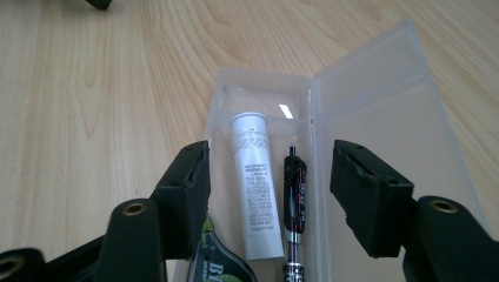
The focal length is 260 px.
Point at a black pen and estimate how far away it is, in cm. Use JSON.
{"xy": [295, 167], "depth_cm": 17.0}
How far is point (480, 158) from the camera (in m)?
0.193
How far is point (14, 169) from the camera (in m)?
0.167
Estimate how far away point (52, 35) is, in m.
0.231
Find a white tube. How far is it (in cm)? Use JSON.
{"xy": [248, 123], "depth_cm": 16.4}
